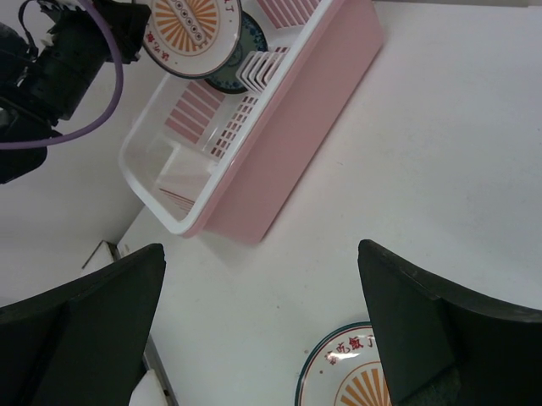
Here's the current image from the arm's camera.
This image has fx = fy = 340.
Prompt: To get to the dish rack located at [264, 139], does the plate located at [341, 372] need to travel up or down in the frame?
Response: up

Prompt: The plate located at [341, 372] right or left of gripper?
Response: right

